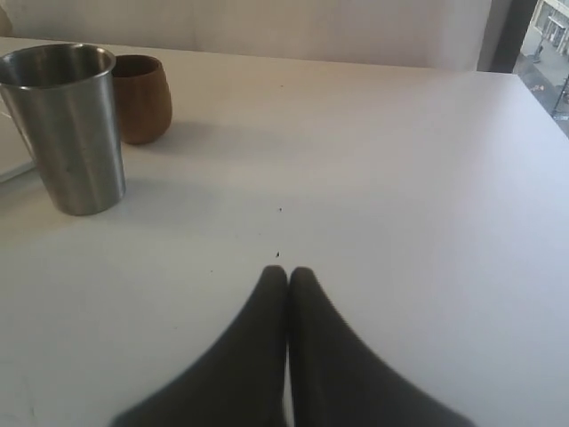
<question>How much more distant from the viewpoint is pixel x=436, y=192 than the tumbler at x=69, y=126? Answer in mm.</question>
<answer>100</answer>
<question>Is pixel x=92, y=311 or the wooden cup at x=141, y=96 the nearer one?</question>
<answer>pixel x=92, y=311</answer>
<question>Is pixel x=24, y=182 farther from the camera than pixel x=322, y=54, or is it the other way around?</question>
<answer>pixel x=322, y=54</answer>
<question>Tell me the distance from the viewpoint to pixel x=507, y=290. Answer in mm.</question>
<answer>315</answer>
